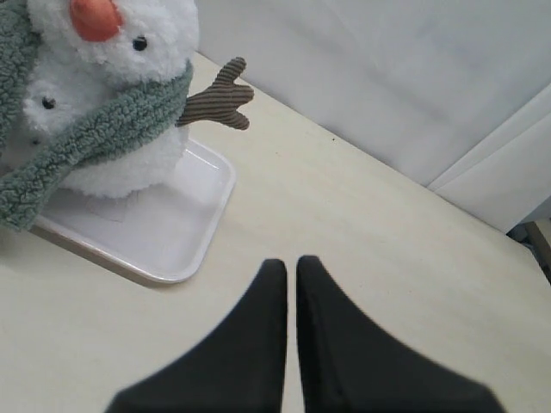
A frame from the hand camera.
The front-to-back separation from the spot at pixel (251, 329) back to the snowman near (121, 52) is 17.7 cm.
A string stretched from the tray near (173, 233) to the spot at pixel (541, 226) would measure 97.2 cm.
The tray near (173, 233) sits 36.5 cm from the camera.
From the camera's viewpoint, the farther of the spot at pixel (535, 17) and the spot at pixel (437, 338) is the spot at pixel (535, 17).
